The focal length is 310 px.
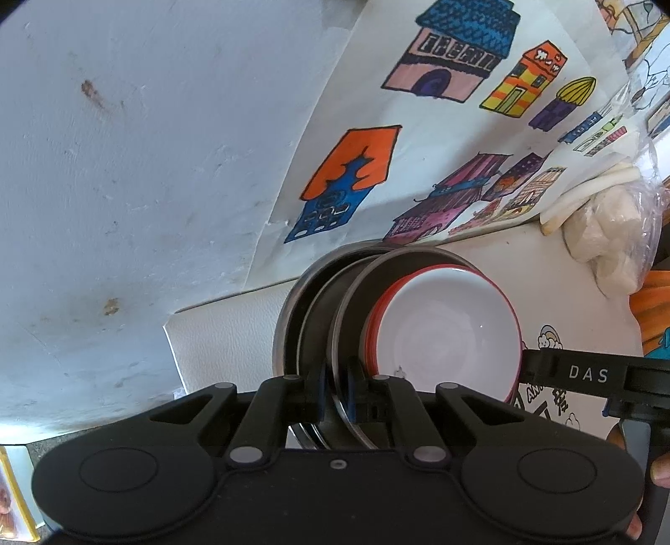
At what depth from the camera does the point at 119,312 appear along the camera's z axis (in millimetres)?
146

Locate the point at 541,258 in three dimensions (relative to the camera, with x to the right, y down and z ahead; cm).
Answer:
(27.5, -4.1, 35.7)

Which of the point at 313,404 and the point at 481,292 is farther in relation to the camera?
the point at 481,292

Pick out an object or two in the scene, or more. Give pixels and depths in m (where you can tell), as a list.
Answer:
- top steel plate [356,306]: 0.153 m
- plastic bag [603,218]

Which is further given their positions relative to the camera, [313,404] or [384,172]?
[384,172]

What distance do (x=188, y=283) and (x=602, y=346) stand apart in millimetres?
547

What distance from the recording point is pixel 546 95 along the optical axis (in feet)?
0.37

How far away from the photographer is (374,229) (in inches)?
7.93

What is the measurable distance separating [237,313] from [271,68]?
15.4 cm

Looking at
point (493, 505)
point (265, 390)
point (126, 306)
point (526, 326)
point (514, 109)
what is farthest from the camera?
point (526, 326)

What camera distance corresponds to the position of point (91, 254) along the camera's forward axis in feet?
0.31

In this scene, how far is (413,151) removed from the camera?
130mm

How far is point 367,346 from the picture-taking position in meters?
0.14

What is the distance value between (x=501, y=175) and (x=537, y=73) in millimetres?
106

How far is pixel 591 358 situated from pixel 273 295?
19.4cm

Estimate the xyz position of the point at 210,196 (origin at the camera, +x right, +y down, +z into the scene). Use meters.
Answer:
(-0.046, -0.034, 0.105)

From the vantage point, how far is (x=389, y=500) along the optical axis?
4.6 cm

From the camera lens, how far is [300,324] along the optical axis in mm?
168
